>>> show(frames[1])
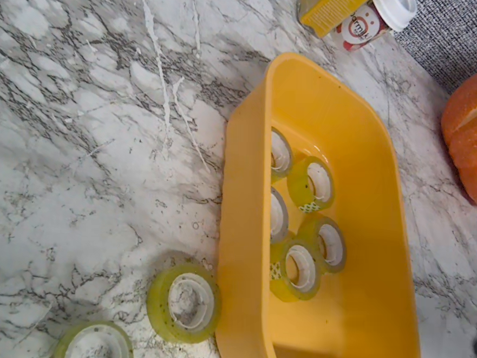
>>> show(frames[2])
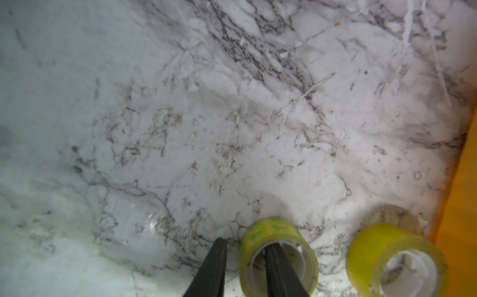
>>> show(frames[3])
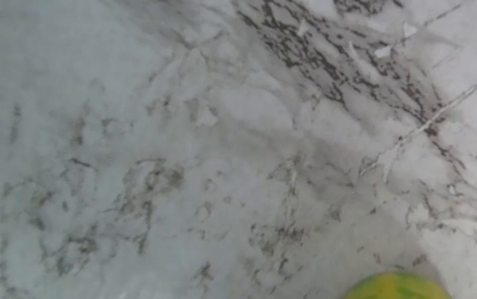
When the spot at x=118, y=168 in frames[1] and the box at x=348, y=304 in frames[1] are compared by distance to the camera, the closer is the spot at x=118, y=168 in frames[1].
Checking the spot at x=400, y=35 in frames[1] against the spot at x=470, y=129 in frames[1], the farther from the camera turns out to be the spot at x=400, y=35 in frames[1].
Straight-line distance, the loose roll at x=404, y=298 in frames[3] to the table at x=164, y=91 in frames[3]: 7 centimeters.
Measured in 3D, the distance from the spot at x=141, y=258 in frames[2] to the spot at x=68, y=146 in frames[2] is 6 centimeters.
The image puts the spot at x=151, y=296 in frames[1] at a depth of 21 centimeters.
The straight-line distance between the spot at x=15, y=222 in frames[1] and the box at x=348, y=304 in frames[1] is 27 centimeters.
